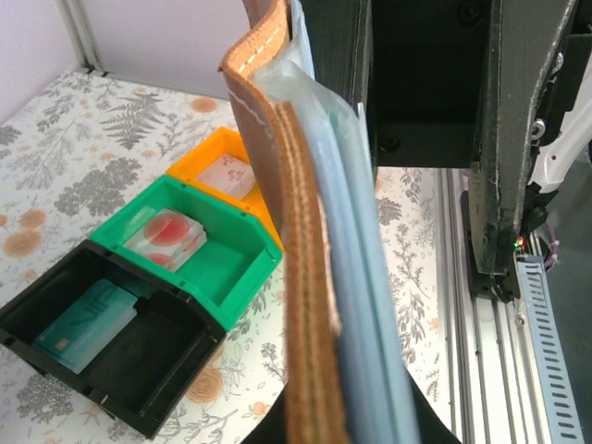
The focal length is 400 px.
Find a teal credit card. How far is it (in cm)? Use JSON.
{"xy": [97, 316], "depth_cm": 43.8}
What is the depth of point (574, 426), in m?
0.456
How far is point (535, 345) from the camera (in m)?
0.514
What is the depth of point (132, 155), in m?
0.627
